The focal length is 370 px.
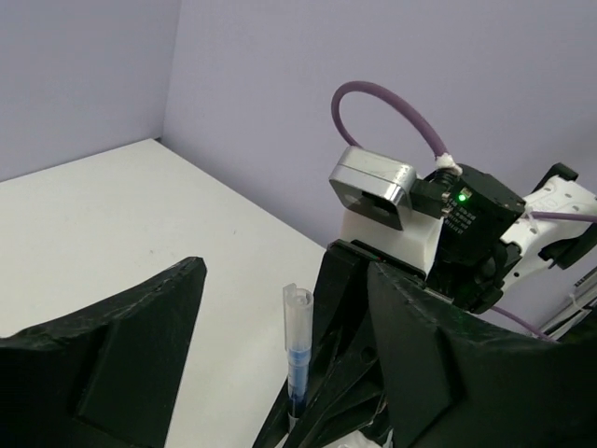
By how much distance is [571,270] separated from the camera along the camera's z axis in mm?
677

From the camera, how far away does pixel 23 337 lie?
0.069 m

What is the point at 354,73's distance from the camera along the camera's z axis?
0.695m

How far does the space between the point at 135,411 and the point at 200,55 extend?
0.872m

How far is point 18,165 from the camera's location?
67.9 cm

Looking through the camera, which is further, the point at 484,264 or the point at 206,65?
the point at 206,65

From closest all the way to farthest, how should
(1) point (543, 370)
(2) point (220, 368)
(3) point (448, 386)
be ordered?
(1) point (543, 370) < (3) point (448, 386) < (2) point (220, 368)

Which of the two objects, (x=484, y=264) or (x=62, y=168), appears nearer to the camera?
(x=484, y=264)

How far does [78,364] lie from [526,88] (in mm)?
704

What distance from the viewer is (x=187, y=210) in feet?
2.552

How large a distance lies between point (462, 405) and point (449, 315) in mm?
29

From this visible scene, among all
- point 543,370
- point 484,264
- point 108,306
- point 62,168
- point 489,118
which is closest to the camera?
point 543,370

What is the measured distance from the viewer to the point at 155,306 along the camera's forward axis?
10.0 cm

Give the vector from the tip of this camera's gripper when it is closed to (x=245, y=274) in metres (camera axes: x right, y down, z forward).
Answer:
(-0.094, 0.073, 0.546)

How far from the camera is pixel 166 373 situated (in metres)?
0.108

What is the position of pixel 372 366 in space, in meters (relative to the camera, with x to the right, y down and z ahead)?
(0.041, 0.076, 0.201)

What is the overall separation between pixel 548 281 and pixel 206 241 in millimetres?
672

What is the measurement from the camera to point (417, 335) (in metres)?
0.084

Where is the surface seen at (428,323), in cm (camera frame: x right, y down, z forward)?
(3.0, 2.2, 8.3)

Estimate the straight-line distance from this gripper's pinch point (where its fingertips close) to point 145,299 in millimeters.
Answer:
62

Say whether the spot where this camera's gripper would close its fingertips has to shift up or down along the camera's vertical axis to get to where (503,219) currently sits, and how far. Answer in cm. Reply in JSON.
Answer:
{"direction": "up", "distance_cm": 2.2}

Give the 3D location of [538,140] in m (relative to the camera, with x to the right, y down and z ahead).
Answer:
(0.403, -0.146, 0.608)

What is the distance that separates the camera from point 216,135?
89.6cm

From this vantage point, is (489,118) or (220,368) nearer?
(220,368)

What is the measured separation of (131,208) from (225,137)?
0.288m

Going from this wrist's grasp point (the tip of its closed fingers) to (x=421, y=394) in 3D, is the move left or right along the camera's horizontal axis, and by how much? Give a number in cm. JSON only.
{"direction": "right", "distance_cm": 3.3}

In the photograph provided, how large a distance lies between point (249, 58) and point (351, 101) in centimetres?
24.1
